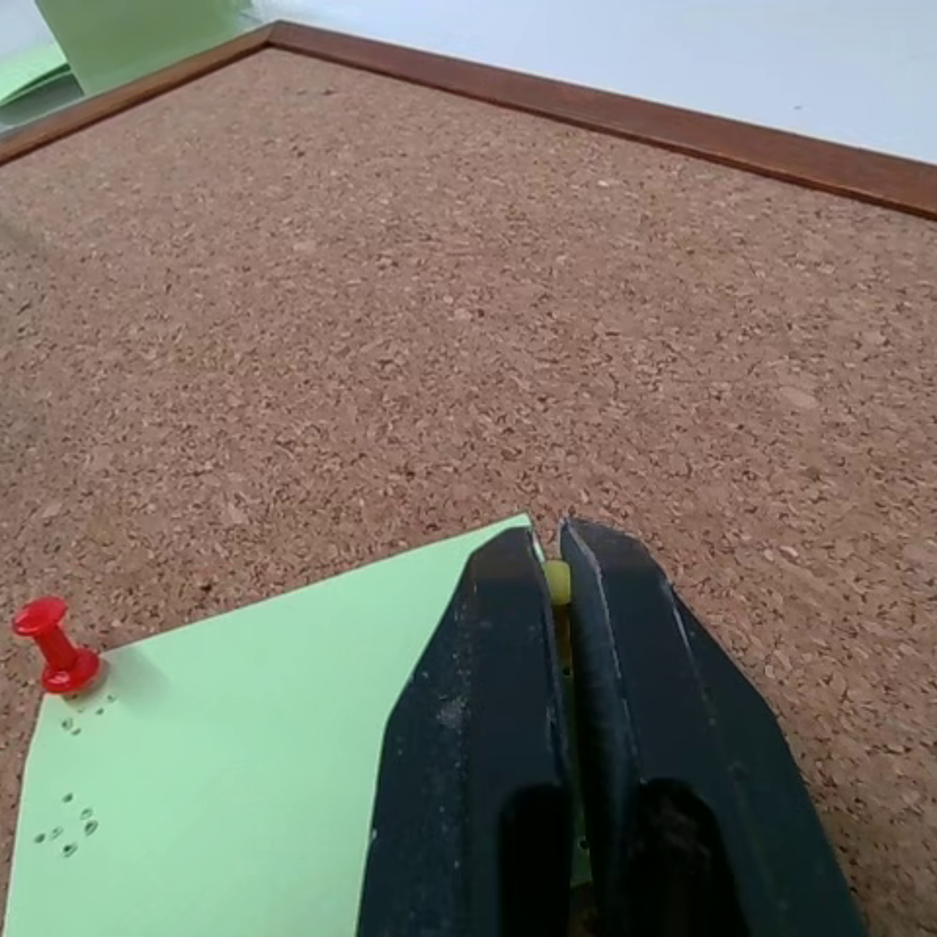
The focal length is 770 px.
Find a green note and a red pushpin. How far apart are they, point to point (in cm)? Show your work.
Green note: pixel (309, 760), depth ≈ 9.5 cm
Red pushpin: pixel (47, 641), depth ≈ 10.1 cm
Offset in the image plane ≈ 3.9 cm
Depth offset = 10.1 - 9.5 = 0.6 cm
Straight-line distance = sqrt(offset in the image plane^2 + depth offset^2) = sqrt(3.9^2 + 0.6^2) = 3.9 cm
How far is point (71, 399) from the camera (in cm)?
15.7
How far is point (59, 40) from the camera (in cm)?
30.0
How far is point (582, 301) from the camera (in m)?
0.152
